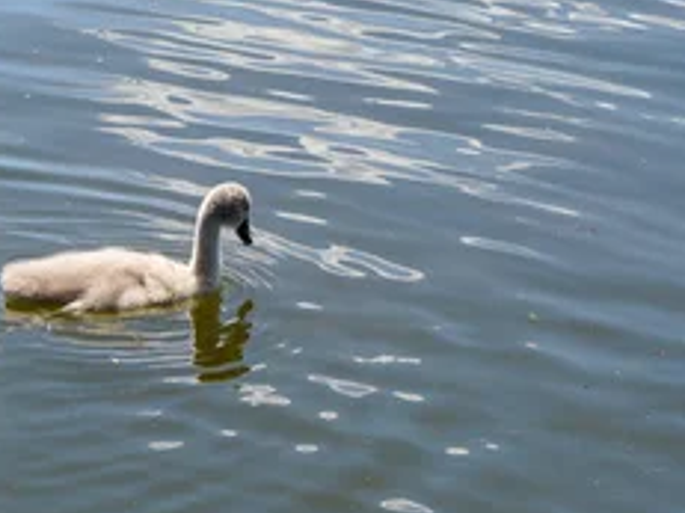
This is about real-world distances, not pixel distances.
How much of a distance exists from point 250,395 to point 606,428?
153 cm

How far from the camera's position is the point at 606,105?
13473 millimetres

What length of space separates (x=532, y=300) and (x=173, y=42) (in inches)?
153

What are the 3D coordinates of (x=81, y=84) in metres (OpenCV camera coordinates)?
(-1.51, -1.00, 12.93)

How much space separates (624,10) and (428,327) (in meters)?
5.43

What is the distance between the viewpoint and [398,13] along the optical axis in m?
14.8

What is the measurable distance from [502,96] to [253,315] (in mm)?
3554

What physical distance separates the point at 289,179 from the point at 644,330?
7.64 ft

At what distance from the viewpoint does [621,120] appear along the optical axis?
13.3 meters

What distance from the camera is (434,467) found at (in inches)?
362

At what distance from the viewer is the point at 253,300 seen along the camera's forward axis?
10.6m

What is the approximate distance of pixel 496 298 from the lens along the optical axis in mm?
10829

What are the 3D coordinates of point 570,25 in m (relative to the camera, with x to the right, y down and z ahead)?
(1.49, -1.52, 14.83)

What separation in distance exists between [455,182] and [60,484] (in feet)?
13.5

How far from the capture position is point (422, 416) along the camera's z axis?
9.57 meters

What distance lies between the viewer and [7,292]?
395 inches

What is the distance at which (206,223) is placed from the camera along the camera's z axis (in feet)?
34.6

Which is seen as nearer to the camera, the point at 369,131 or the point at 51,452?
the point at 51,452

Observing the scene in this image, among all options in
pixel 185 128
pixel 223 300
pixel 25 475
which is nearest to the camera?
pixel 25 475

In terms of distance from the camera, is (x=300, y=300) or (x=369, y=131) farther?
(x=369, y=131)

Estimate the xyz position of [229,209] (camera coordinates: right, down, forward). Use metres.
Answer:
(-0.53, -0.22, 10.61)

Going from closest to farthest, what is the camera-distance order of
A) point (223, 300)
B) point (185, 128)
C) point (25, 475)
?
1. point (25, 475)
2. point (223, 300)
3. point (185, 128)

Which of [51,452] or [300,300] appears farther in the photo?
[300,300]
